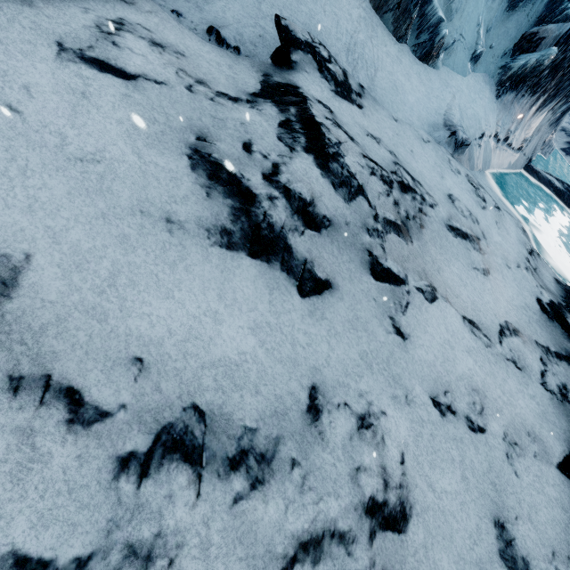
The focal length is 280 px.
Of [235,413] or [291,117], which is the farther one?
[291,117]

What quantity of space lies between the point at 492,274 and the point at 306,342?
589 cm

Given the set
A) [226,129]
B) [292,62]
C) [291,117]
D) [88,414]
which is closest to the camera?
[88,414]

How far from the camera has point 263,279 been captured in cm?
368

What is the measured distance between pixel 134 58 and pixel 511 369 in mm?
8131

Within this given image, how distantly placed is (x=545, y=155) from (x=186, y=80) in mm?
30988

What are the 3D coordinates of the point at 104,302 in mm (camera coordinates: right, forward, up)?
(-1713, 2707, -165)

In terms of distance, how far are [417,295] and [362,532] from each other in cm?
338

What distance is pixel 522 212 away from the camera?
13141 mm

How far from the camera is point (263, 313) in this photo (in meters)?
3.49

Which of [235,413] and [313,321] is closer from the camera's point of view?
[235,413]

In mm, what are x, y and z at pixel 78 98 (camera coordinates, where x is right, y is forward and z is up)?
(-2584, 3572, 2339)

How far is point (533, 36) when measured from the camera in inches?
439

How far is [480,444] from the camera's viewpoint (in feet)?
13.1

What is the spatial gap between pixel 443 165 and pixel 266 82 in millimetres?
5996

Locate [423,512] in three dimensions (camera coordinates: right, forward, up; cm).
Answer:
(156, 321, -256)

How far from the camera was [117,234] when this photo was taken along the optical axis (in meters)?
3.08

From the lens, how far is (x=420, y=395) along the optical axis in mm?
3934

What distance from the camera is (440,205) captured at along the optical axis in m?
6.98

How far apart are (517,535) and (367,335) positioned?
3.03 meters

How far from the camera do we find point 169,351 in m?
2.78

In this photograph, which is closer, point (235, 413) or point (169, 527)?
point (169, 527)

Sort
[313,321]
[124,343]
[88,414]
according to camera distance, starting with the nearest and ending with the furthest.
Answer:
[88,414] < [124,343] < [313,321]
